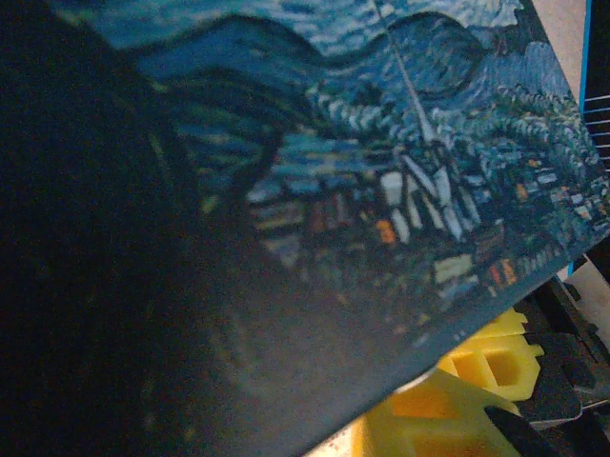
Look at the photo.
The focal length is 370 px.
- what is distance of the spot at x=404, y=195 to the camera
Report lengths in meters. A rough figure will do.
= 0.06
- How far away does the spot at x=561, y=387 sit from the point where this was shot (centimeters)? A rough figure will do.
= 11
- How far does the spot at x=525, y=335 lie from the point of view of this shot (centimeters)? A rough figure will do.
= 12
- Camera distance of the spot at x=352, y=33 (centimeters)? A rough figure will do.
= 6
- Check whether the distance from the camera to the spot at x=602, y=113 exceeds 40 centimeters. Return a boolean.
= True
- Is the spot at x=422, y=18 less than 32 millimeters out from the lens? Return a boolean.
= False
